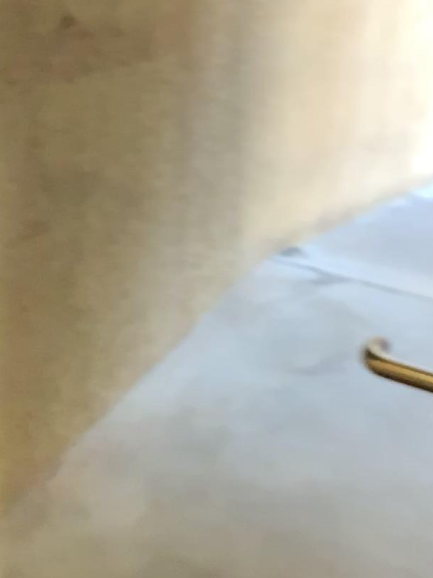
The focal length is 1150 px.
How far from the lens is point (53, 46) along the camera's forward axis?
2.31m

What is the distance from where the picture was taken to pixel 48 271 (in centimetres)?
269

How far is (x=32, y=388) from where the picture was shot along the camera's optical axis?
2.63m

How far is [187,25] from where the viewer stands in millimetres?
3165

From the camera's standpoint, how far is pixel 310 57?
3856 millimetres

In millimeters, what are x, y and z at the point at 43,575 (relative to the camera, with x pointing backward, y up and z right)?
(-2400, -593, -358)

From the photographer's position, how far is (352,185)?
4.00m

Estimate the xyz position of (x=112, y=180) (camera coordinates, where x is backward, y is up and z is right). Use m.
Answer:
(-2.84, 0.27, -0.26)

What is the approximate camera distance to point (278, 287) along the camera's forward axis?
3808mm

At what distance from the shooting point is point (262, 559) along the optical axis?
2.50 meters

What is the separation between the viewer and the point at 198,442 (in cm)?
292
